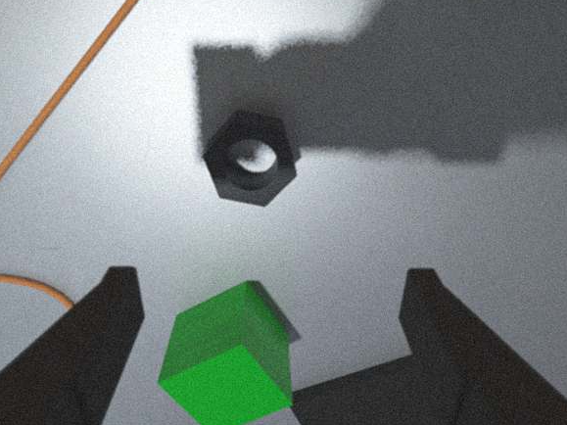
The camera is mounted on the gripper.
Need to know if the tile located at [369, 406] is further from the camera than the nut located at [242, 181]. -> Yes.
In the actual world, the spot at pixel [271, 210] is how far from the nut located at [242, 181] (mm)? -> 28
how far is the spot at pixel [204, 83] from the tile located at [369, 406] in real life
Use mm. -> 235
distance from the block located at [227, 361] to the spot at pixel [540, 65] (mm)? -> 204
